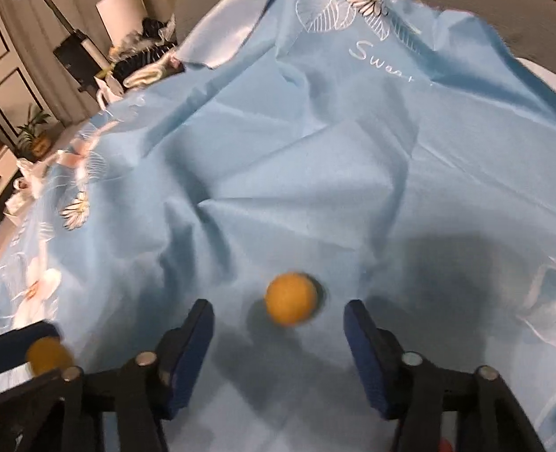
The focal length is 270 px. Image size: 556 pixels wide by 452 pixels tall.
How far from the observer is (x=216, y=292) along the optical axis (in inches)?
6.17

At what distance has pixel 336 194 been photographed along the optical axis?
0.147 meters

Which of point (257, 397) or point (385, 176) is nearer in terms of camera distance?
point (257, 397)

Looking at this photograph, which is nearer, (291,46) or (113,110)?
(291,46)

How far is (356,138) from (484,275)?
0.380 ft

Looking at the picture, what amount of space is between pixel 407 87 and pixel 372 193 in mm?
201

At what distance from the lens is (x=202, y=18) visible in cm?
36.6

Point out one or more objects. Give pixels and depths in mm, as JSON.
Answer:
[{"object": "cloth", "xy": [370, 168], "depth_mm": 154}]

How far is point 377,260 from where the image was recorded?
119 mm

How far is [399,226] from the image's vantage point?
0.434ft

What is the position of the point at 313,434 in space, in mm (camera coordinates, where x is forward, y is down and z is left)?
(103, 101, -17)

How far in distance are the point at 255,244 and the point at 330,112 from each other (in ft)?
0.467

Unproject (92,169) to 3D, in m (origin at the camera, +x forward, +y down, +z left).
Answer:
(0.227, -0.060, 0.189)

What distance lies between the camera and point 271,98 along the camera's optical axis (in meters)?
0.264

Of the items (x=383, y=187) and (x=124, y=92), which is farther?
(x=124, y=92)

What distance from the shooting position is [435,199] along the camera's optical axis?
0.150 m

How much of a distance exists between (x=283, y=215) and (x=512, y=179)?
191 mm

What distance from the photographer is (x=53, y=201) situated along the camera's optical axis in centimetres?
22.7
